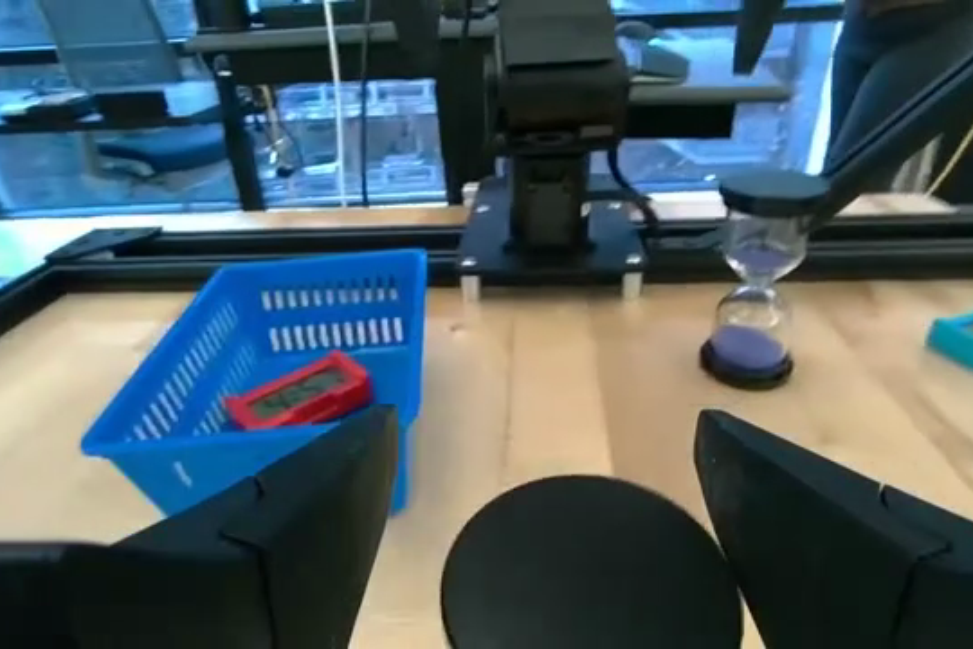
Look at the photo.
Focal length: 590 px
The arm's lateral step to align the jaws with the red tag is 104 mm left.
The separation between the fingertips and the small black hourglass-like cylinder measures 23 mm.
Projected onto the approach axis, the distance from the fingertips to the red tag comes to 160 mm.
